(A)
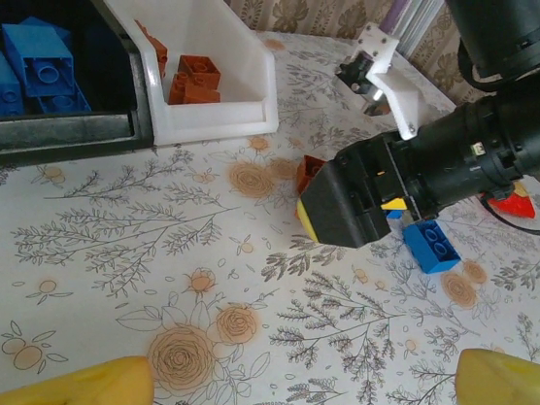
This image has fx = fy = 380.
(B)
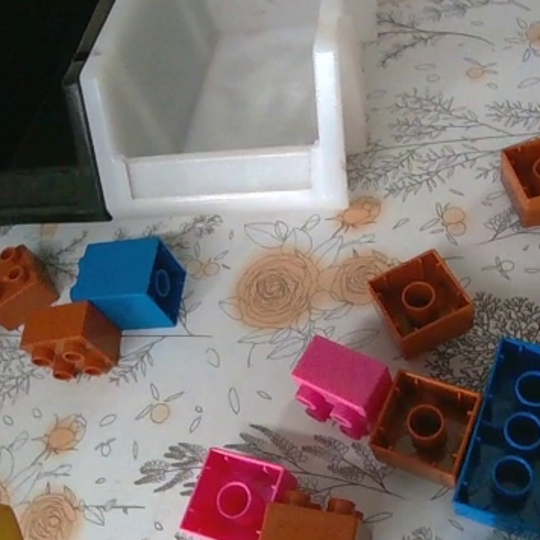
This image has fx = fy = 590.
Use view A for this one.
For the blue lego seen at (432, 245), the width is 5.1 centimetres.
